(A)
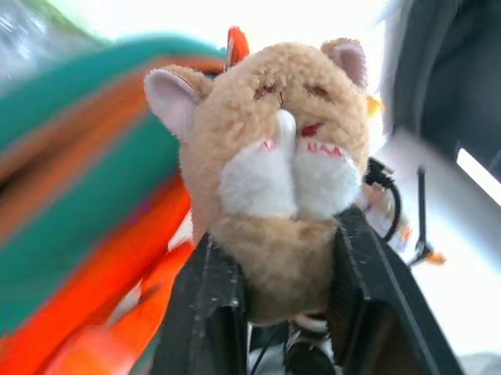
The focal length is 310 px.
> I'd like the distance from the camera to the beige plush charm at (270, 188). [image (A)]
About 2.8 inches
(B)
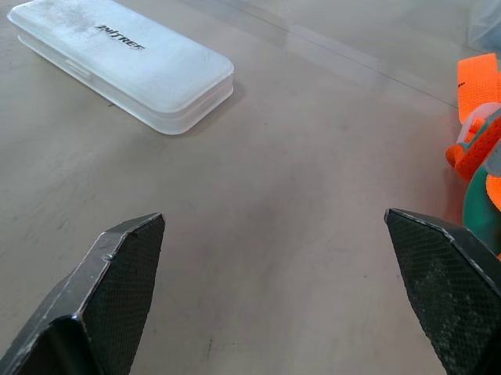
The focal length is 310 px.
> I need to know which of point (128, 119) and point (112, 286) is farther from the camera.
Point (128, 119)
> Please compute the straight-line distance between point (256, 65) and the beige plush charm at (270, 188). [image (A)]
About 1.5 inches
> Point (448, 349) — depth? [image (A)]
About 2.2 inches
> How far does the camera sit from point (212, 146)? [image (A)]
About 3.1 inches
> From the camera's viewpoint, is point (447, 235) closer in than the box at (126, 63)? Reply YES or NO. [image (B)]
YES
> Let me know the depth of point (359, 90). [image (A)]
About 3.4 inches
